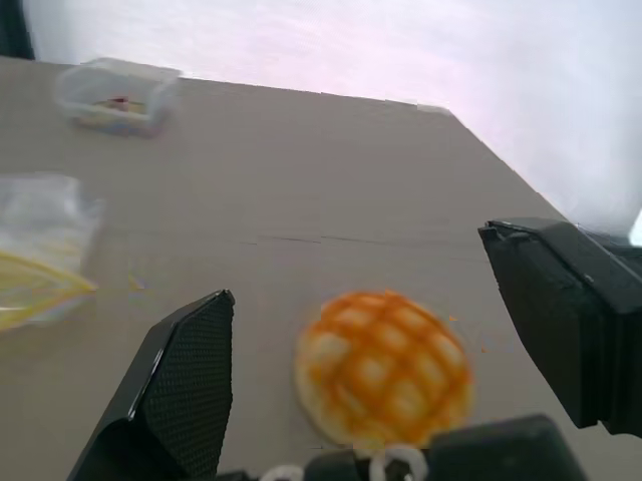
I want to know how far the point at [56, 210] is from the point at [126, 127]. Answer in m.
0.14 meters
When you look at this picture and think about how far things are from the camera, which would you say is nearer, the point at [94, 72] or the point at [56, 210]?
The point at [56, 210]
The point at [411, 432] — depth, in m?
0.17 meters
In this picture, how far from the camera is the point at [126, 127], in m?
0.36 meters
